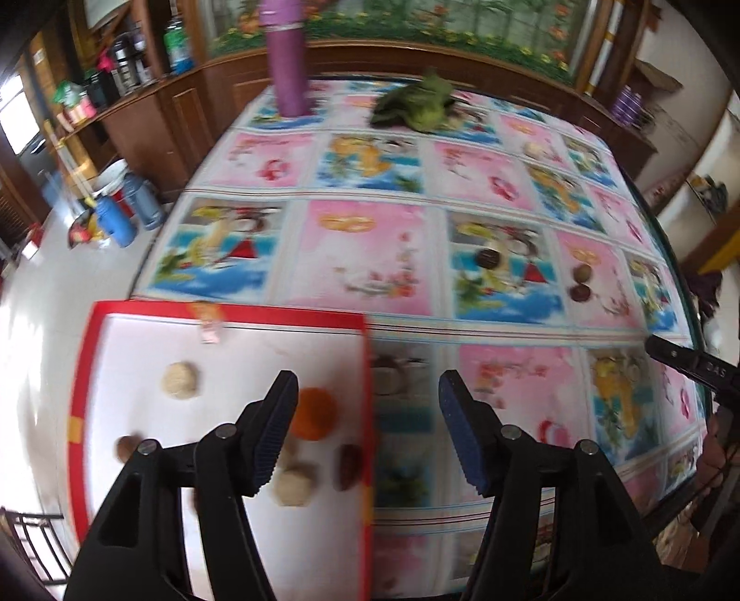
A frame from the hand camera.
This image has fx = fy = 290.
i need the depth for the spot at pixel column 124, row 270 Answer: approx. 1.096 metres
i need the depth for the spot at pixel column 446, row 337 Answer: approx. 0.224 metres
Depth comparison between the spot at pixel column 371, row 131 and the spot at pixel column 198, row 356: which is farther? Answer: the spot at pixel column 371, row 131
